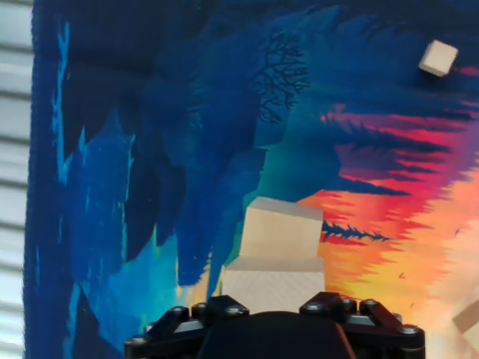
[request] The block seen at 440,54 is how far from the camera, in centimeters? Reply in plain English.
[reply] From where the picture was taken, the block seen at 440,54 is about 35.5 cm away.
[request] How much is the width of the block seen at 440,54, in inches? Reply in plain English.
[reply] From the image, the width of the block seen at 440,54 is estimated at 0.9 in.
